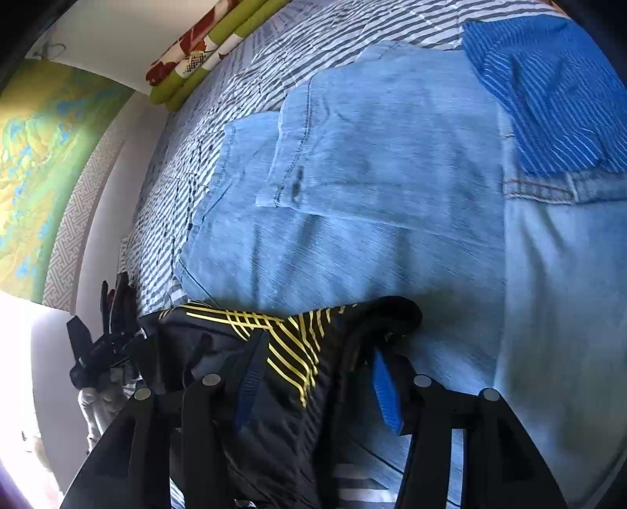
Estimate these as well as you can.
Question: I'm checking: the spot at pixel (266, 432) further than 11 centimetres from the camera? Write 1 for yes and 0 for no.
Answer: 1

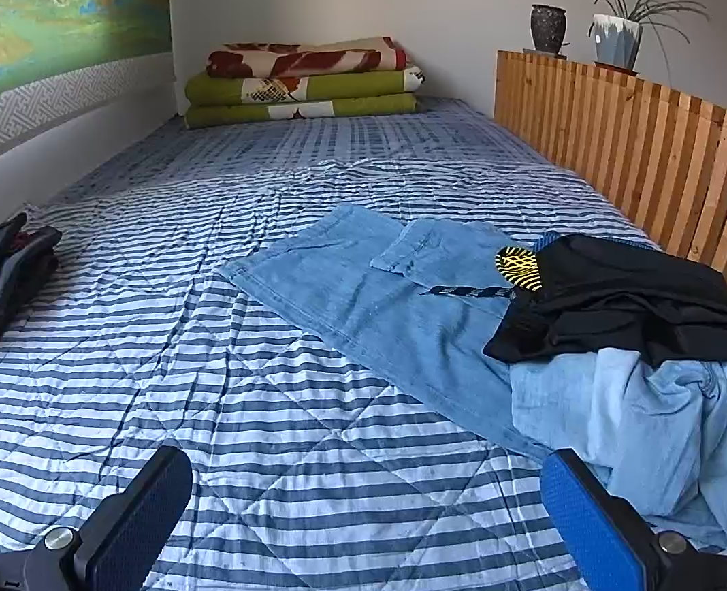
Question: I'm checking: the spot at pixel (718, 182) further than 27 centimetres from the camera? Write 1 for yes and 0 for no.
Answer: 1

